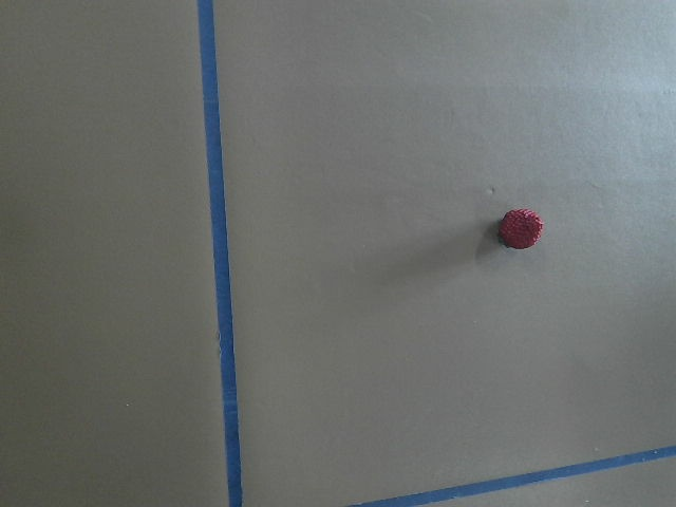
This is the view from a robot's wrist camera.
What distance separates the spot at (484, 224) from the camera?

37.5 cm

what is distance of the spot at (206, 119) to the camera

32.4 cm

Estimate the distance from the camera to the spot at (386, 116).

35.2 cm

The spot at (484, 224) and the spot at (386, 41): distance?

15.2 cm

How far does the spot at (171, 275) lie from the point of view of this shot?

32.5 cm

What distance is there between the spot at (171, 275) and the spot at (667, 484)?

45.5 cm

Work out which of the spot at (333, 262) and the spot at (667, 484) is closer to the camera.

the spot at (333, 262)

